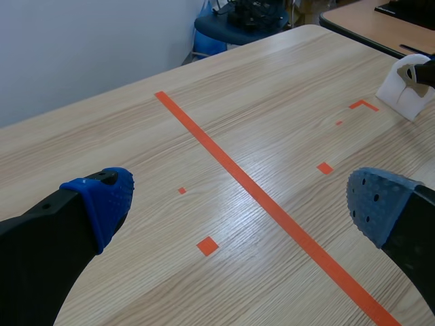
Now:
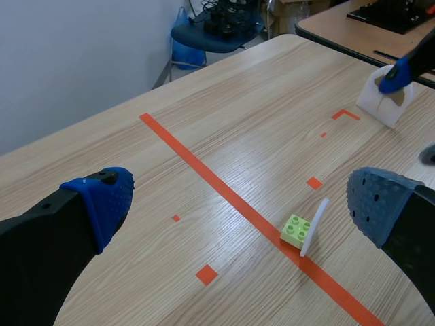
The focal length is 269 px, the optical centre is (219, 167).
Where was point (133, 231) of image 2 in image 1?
[139, 200]
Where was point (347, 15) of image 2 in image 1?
[375, 9]
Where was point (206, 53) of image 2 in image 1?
[227, 45]
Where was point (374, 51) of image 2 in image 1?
[400, 45]
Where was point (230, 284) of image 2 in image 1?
[230, 257]
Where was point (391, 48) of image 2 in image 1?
[419, 43]
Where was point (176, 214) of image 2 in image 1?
[182, 186]
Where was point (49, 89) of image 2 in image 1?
[71, 69]
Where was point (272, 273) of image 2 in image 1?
[274, 250]
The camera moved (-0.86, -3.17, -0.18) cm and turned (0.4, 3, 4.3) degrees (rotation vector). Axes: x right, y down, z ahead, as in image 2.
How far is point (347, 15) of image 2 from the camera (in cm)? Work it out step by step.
Match in image 1: (375, 9)
Lens distortion: small
With the camera's turn undone = (375, 9) rotated by (-0.4, -3, -4.3) degrees = (344, 5)
Disparity in y = 5 - 15 = -10 px
Pixels from centre = 5 - 167 = -162 px
Depth = (focal length × move down - pixels from centre × move ahead) / disparity = (269 × (-3.17) - (-162) × (-0.18)) / (-10) = (-852.73 - 29.16) / (-10) = -881.89 / (-10) = 88.2 cm
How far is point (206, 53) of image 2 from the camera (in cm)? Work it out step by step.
Match in image 1: (227, 45)
Lens distortion: small
With the camera's turn undone = (227, 45) rotated by (-0.4, -3, -4.3) degrees = (204, 47)
Disparity in y = 47 - 53 = -6 px, too small to triangulate
Estimated depth ≈ 212.9 cm
